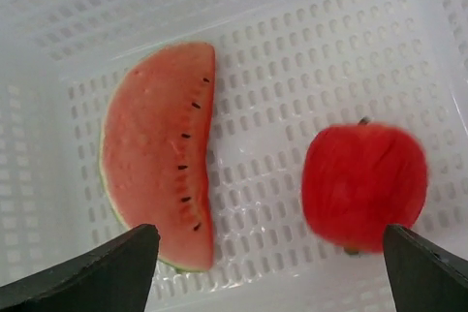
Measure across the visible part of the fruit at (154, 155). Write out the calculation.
Actual span ≈ 6.1 cm
Opposite edges: (101, 155), (204, 156)
Apparent span = √((204 − 101)² + (156 − 155)²) = 103 px
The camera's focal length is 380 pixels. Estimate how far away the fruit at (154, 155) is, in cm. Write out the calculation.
Depth = focal length × actual span / apparent span = 380 × 6.1 / 103 = 22.5 cm
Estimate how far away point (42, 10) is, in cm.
23.5
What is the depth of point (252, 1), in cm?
25.4
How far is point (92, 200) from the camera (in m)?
0.262
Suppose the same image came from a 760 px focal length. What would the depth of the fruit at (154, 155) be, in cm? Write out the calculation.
Depth = focal length × actual span / apparent span = 760 × 6.1 / 103 = 45.0 cm
